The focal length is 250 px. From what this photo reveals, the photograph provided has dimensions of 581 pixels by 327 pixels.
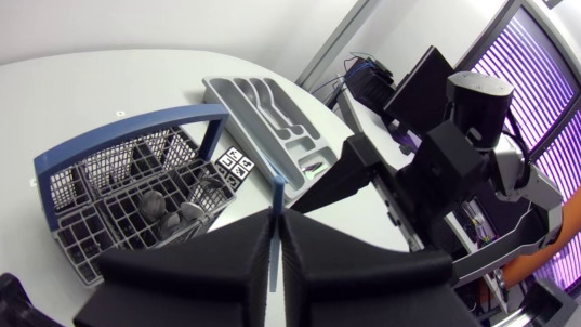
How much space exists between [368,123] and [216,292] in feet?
4.24

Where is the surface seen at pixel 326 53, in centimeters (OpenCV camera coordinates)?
(15.1, -44.6, 92.5)

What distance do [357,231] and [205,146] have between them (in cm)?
46.4

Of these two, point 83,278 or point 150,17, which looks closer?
point 83,278

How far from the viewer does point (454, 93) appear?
0.522ft

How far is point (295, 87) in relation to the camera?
0.99m

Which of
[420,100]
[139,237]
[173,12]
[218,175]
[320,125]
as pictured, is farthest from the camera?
[420,100]

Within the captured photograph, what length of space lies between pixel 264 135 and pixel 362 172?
1.375 feet

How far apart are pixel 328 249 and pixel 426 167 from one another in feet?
0.46

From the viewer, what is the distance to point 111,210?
0.20m

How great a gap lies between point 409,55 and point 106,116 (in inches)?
87.78

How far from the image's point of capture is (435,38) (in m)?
1.67

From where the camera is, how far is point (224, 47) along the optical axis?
836 millimetres

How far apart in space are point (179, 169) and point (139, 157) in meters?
0.06

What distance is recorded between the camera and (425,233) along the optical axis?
0.542 ft

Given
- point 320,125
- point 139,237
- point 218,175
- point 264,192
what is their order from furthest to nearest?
point 320,125, point 264,192, point 218,175, point 139,237

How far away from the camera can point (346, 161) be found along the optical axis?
20.0cm

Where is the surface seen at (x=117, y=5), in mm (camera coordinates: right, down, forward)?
(-436, -399, 410)

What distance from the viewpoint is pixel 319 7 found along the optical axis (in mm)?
981

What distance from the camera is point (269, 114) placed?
71.0cm

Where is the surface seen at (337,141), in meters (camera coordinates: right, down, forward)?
(0.168, -0.079, 0.872)

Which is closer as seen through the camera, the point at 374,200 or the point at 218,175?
the point at 218,175
